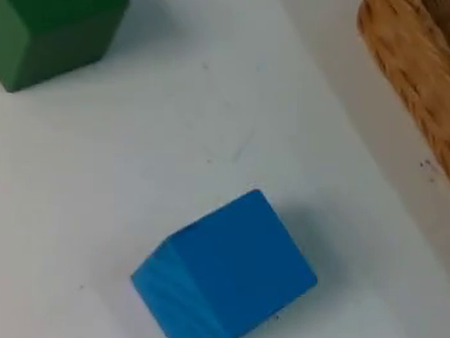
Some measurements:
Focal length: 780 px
estimated width of the blue cube at 231,269 (millimetres) ... 49
length estimate for the blue cube at 231,269 (millimetres) ... 69
the blue cube at 231,269 / the green cube at 41,3 distance (millimetres) ... 137
